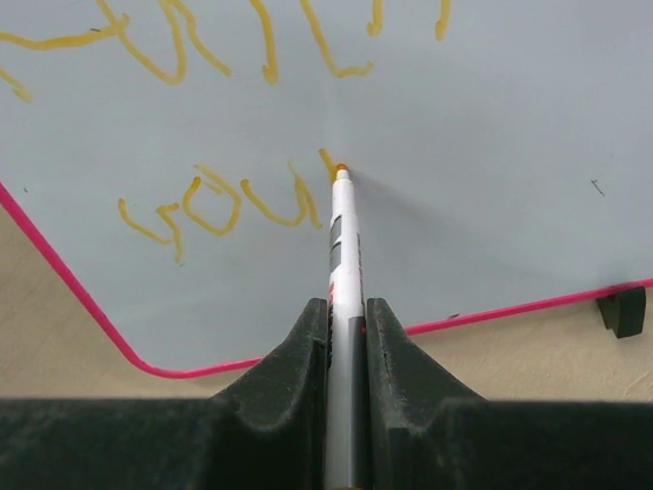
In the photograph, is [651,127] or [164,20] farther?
[651,127]

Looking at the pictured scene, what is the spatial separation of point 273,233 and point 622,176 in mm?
151

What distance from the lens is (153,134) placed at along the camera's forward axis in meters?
0.196

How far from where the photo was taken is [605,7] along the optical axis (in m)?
0.166

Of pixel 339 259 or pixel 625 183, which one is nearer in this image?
pixel 339 259

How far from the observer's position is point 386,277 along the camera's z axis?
0.240m

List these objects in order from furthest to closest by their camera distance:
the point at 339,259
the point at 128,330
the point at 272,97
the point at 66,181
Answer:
the point at 128,330 → the point at 66,181 → the point at 272,97 → the point at 339,259

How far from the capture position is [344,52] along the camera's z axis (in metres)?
0.176

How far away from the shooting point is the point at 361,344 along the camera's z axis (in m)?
0.120

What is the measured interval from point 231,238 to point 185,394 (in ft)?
0.427

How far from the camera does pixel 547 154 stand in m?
0.201

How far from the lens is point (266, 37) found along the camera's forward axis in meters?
0.173

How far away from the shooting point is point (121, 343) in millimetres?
270

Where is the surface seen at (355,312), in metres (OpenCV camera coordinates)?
(0.008, 0.018, 0.132)

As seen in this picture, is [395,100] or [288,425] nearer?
[288,425]

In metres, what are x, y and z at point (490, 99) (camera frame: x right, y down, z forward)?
(0.060, -0.054, 0.186)

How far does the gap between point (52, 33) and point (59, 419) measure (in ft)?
0.573

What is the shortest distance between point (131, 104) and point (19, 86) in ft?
0.122

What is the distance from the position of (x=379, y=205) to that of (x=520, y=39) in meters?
0.082

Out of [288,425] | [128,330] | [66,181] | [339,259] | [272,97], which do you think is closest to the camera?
[288,425]

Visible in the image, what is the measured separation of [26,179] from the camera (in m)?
0.208

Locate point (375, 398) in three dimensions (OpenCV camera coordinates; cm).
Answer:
(0.8, 2.6, 8.6)

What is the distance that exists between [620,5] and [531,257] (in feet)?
0.361
